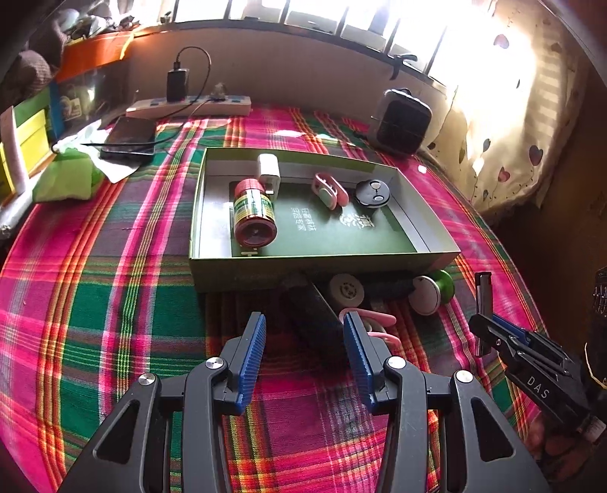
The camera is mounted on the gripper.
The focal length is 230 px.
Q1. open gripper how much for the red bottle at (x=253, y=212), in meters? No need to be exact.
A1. about 0.03 m

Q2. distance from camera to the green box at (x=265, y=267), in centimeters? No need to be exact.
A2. about 14 cm

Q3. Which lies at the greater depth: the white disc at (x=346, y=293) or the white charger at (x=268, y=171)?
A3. the white charger

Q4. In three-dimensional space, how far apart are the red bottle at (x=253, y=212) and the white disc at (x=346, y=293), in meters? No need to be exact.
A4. about 0.09 m

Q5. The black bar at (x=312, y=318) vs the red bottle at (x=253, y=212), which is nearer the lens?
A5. the black bar

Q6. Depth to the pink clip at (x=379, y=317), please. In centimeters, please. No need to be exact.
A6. about 15 cm

